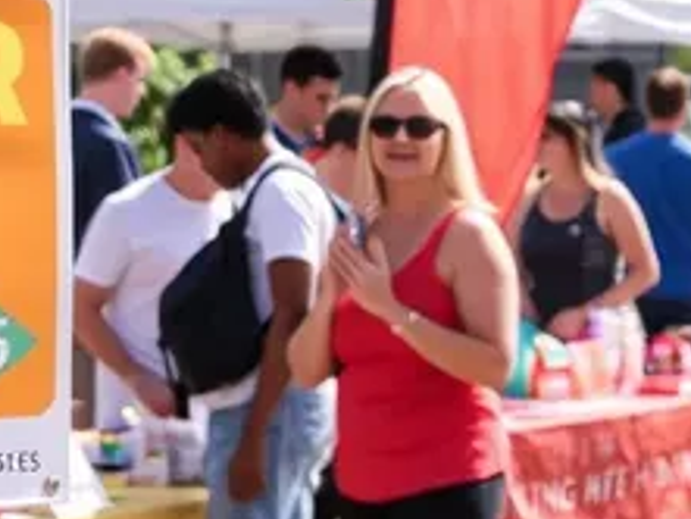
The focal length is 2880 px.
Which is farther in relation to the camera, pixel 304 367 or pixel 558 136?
pixel 558 136

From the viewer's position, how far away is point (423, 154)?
19.4 feet

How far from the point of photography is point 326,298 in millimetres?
6080

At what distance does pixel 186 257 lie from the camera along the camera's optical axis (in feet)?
23.5

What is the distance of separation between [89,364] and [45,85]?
4988mm

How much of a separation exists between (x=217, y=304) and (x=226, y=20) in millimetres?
5087

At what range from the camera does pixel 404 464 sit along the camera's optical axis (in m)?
5.92

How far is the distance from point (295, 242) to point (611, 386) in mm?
2928

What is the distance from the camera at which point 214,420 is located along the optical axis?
656cm

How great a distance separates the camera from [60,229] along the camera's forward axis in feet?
13.5

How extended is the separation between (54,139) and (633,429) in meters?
4.81

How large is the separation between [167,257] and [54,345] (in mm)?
3006

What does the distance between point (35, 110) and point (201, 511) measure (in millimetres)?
2680

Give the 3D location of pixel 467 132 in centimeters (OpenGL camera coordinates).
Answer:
(27, 28, -640)

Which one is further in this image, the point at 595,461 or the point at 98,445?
the point at 595,461

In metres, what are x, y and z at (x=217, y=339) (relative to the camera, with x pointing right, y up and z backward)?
(-0.29, -0.18, -6.48)

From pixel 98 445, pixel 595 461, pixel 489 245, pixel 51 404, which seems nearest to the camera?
pixel 51 404

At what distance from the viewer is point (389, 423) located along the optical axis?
19.5 feet

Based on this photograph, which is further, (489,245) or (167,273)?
(167,273)

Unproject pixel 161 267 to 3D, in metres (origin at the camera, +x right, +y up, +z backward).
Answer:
(-0.46, -0.02, -7.13)

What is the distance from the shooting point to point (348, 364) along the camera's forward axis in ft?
19.9

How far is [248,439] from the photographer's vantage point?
6440mm

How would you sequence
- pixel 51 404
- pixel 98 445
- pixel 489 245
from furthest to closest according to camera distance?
pixel 98 445
pixel 489 245
pixel 51 404
